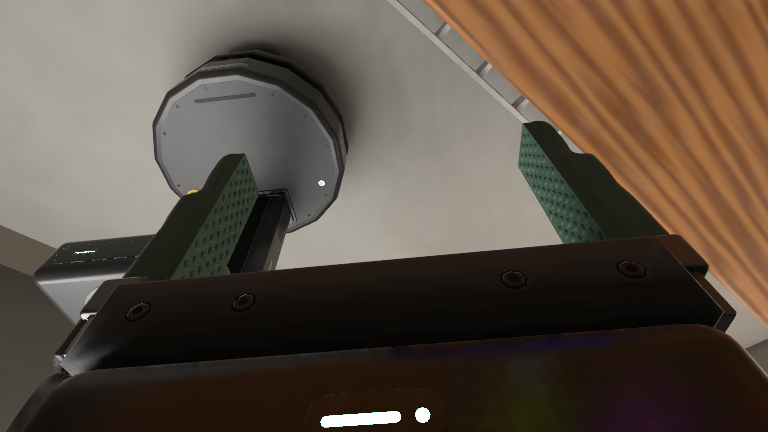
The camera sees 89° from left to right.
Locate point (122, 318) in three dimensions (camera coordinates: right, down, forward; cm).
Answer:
(-5.0, 1.9, 7.4)

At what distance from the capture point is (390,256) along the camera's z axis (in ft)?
5.654

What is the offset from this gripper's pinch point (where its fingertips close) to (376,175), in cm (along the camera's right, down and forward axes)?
(-2.8, -12.9, 131.1)

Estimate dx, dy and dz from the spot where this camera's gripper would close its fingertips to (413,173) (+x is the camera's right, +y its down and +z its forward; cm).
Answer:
(11.1, -13.6, 130.7)

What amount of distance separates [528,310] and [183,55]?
140.7cm

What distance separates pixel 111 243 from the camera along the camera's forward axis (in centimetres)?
62.3

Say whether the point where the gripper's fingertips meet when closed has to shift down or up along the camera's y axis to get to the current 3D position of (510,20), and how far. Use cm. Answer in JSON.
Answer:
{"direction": "up", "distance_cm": 19.5}

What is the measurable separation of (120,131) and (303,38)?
735mm

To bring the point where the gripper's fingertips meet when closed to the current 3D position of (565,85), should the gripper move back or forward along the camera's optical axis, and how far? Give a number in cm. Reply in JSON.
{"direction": "forward", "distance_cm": 31.9}

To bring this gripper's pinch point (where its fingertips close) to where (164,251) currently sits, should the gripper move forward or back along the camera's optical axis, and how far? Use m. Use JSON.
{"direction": "back", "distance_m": 0.052}

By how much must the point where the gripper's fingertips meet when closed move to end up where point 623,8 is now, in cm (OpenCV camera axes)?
(26.4, -20.5, 26.9)

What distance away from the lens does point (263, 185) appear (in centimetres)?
119.9

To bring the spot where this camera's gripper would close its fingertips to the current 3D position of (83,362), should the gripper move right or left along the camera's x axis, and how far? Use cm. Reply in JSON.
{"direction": "left", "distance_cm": 5.1}

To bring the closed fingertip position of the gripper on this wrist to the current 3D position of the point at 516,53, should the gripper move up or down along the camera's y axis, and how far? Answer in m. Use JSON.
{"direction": "up", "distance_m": 0.167}

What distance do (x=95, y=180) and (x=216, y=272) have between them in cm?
170.7

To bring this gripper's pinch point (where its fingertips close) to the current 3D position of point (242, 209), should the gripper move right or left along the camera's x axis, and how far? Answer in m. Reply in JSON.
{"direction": "left", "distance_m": 0.055}

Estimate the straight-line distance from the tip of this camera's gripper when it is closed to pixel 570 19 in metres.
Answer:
0.397

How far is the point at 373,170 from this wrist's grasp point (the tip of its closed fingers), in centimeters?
130.7

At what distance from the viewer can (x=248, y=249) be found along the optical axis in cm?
100.4

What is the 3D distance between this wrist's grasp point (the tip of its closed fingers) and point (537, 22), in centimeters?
37.9
